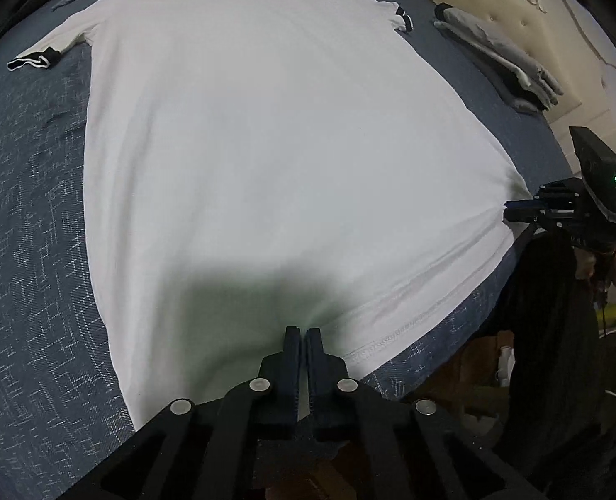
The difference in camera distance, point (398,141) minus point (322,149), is 1.2 inches.
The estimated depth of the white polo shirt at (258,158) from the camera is 5.7 inches.
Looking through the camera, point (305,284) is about 5.3 inches away.
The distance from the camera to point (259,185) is 5.6 inches.
